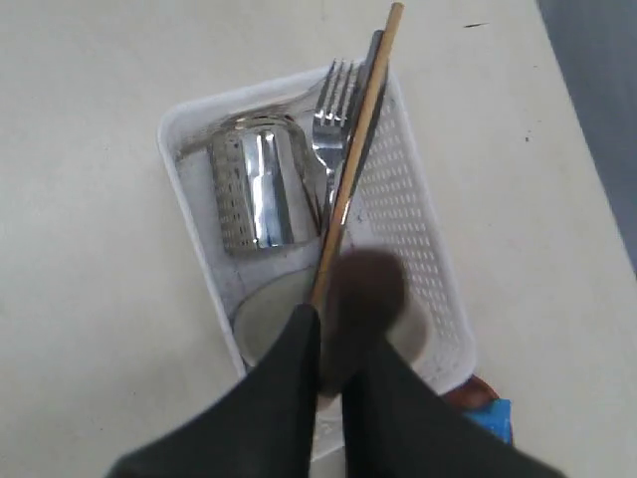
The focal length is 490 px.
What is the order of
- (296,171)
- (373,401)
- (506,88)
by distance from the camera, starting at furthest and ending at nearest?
(506,88) → (296,171) → (373,401)

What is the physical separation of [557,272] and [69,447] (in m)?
0.43

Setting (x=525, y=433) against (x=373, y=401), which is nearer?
(x=373, y=401)

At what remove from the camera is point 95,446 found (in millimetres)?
334

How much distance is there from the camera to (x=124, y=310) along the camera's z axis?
339mm

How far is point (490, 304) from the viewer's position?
0.44 metres

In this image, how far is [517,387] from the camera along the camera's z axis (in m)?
0.45

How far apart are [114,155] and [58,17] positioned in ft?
0.31

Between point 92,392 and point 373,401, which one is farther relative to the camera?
point 92,392

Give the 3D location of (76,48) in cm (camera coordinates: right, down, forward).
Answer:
(-15.9, -11.2, 32.7)

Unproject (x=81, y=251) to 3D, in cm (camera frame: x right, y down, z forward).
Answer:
(-15.7, 2.2, 32.9)

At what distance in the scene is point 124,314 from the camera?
1.112 ft

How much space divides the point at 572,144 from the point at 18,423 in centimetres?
50.3

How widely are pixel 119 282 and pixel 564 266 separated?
392 mm

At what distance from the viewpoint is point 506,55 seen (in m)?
0.44

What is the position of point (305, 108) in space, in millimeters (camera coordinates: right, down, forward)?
(-9, -83, 366)

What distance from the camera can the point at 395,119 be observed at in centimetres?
32.4

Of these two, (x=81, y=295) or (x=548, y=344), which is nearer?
(x=81, y=295)

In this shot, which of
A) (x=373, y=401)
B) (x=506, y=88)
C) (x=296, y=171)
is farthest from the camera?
(x=506, y=88)

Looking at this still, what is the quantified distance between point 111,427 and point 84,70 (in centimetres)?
24.1

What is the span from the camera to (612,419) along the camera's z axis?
1.609 ft

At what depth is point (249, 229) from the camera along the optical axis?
31.4cm
